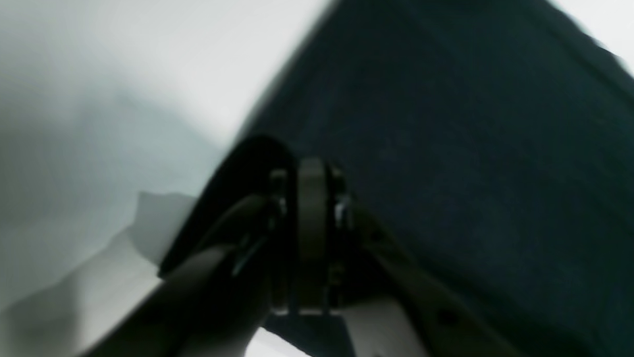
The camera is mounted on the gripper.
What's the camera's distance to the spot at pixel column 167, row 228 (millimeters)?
149 millimeters
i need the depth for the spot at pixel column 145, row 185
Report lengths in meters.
0.151 meters
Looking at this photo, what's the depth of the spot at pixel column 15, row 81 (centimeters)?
14.4 centimeters
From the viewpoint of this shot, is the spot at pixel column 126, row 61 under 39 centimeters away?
Yes
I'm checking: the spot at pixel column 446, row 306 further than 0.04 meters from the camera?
Yes
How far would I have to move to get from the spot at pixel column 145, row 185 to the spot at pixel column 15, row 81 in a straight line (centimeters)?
6.9 centimeters
